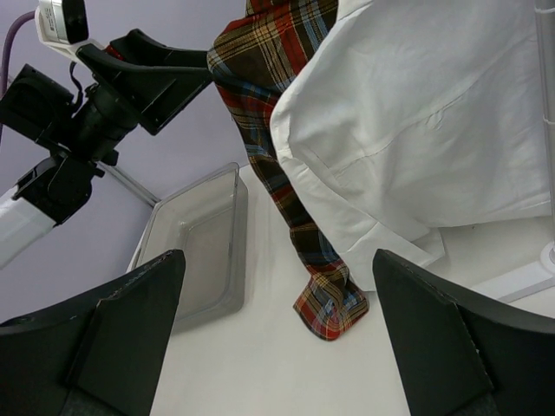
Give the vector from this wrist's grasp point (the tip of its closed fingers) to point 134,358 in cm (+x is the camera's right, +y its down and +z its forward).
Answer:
(-4.2, 2.5, -4.8)

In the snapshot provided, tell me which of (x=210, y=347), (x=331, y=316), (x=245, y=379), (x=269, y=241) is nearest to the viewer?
(x=331, y=316)

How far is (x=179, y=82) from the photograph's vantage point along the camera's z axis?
0.334 metres

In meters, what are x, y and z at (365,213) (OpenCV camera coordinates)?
(0.094, 0.002, 0.379)

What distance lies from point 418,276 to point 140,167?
114.1 centimetres

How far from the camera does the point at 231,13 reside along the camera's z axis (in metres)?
0.730

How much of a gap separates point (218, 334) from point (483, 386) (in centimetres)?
66.3

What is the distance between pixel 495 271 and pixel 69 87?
106.2cm

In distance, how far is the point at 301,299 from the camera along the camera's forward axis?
0.602 metres

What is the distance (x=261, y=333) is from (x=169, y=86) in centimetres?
45.9

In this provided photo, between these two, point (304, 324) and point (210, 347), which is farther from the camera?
point (210, 347)

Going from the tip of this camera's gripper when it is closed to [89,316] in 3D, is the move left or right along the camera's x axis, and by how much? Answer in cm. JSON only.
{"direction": "left", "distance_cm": 4.4}

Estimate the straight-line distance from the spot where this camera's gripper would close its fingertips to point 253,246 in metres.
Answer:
0.642

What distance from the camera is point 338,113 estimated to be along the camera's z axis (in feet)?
1.016

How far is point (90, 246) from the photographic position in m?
0.994

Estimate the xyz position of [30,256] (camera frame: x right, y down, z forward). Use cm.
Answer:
(-63.3, 11.4, 84.9)

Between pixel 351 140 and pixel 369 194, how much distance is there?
6.7 centimetres

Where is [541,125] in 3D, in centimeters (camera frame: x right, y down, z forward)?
(25.4, -8.4, 32.7)

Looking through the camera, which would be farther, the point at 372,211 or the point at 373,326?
the point at 373,326

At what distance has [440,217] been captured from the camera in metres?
0.428

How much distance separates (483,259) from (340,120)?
338mm

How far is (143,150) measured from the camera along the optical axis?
1.058 m

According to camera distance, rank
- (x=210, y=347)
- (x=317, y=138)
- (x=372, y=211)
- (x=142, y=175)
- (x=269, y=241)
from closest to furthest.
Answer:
1. (x=317, y=138)
2. (x=372, y=211)
3. (x=210, y=347)
4. (x=269, y=241)
5. (x=142, y=175)

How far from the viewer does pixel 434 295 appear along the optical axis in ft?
0.305

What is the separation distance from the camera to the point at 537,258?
0.454m

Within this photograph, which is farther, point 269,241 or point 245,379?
point 269,241

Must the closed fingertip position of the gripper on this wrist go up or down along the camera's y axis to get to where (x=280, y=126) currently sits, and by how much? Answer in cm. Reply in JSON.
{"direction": "up", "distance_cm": 9.7}
